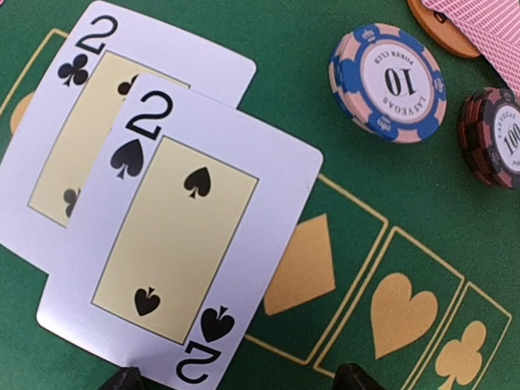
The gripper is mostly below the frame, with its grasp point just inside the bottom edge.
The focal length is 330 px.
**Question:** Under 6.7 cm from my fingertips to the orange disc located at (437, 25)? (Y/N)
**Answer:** N

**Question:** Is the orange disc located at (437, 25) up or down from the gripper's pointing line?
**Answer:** up

